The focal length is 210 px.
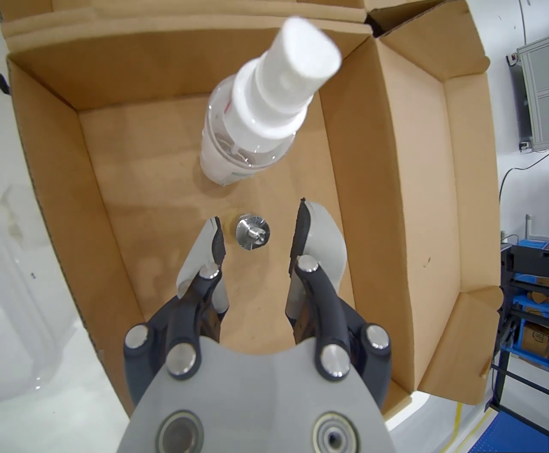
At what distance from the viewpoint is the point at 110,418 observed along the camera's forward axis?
15.9 centimetres

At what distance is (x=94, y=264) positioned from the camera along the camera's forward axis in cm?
11.7

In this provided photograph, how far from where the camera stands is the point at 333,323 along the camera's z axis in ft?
0.217

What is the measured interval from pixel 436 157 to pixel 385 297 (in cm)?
15.9

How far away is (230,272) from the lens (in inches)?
7.18

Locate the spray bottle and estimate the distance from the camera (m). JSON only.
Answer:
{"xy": [257, 116], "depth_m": 0.063}

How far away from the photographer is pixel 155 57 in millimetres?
112

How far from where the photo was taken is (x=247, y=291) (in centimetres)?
18.9

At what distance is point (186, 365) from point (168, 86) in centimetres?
16.7

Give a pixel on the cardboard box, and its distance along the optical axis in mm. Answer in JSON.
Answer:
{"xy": [385, 172], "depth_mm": 157}

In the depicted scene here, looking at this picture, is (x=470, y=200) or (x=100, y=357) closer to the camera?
(x=100, y=357)

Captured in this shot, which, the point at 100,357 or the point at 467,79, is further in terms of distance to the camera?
the point at 467,79

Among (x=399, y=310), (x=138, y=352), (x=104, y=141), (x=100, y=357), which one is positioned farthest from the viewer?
(x=399, y=310)

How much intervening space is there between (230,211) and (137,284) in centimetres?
9.2

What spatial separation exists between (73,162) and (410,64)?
0.275m

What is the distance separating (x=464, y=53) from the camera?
0.583ft

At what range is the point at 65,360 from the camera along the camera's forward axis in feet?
0.480

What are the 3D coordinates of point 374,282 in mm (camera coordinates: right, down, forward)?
(106, 62, 197)

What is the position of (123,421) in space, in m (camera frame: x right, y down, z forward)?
(-0.125, 0.177, 0.163)
